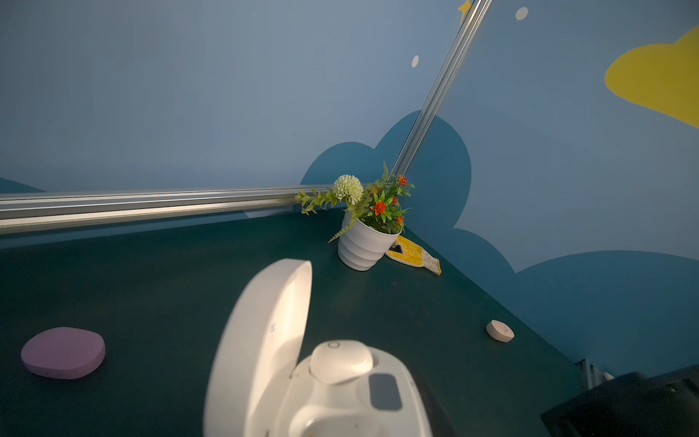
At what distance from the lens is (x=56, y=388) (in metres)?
0.24

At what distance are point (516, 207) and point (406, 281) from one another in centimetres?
38.2

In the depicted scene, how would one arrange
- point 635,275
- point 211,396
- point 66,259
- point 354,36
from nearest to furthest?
1. point 211,396
2. point 66,259
3. point 354,36
4. point 635,275

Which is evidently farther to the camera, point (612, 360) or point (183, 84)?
point (612, 360)

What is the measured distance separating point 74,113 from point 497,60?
33.75 inches

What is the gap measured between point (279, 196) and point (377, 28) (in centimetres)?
37.6

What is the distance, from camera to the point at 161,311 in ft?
1.08

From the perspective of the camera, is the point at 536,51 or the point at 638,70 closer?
the point at 638,70

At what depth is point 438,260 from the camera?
729mm

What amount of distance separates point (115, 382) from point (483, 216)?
845 mm

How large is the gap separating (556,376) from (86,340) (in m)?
0.84

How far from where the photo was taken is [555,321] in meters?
0.68

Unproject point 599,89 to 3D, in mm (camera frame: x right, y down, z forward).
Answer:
(564, -318, 544)

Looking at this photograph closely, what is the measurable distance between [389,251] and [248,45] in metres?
0.50

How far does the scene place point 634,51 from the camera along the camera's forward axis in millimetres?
504

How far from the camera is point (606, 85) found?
0.54 meters

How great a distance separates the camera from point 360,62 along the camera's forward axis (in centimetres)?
51.9

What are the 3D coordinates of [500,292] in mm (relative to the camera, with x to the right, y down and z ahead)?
(478, 140, 749)

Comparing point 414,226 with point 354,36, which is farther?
point 414,226

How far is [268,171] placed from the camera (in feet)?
1.72

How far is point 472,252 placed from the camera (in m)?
0.78

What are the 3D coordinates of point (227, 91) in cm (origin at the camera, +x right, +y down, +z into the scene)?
(-18.6, -22.5, 39.1)

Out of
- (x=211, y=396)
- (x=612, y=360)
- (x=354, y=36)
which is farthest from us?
(x=612, y=360)
